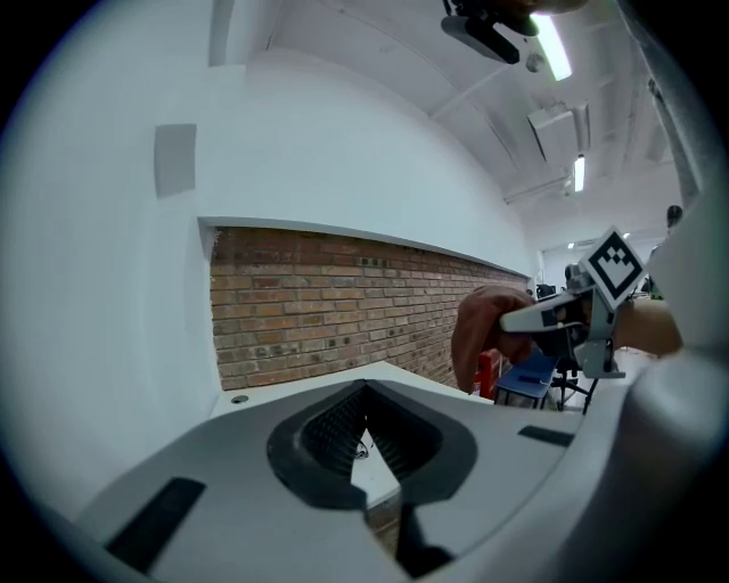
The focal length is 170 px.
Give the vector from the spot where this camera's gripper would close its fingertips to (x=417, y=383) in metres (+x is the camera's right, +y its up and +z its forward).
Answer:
(0.208, -0.314, 0.536)

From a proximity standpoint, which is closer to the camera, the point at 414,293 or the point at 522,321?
the point at 522,321

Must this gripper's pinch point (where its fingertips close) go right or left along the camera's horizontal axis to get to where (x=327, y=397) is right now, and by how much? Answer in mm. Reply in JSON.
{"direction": "left", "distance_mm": 28}

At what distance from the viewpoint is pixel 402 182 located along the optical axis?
982 mm

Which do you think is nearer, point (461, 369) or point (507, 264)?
point (461, 369)

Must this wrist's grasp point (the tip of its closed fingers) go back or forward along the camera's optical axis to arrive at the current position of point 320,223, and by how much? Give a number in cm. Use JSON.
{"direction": "forward", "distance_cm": 58.1}

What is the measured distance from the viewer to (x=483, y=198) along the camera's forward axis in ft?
5.95

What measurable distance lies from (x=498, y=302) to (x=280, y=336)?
76.9 cm

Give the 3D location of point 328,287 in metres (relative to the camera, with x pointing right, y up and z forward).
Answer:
(-0.179, 0.030, 0.845)

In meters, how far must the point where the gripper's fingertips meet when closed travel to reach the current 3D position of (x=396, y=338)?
0.98

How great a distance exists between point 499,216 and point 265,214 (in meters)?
3.01

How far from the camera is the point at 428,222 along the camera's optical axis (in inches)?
42.56

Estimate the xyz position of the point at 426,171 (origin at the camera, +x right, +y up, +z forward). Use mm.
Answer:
(487, 967, 1154)

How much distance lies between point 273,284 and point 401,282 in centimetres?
74.9

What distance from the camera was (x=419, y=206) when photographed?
1.04 m

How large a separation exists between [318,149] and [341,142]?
0.17 metres

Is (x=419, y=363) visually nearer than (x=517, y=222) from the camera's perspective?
Yes

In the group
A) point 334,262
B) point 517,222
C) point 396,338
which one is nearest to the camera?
point 334,262

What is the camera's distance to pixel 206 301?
0.55 metres

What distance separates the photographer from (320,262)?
2.735 ft

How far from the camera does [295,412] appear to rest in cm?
6.5

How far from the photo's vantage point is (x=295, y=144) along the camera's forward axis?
2.096 ft

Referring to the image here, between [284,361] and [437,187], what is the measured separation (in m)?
1.58

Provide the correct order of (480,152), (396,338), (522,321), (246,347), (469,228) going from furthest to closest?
(480,152), (469,228), (396,338), (246,347), (522,321)

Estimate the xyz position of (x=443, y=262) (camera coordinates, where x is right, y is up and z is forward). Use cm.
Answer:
(67.1, 26.6, 138.4)

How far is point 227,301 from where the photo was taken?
1.994ft

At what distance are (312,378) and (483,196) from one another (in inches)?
106.15
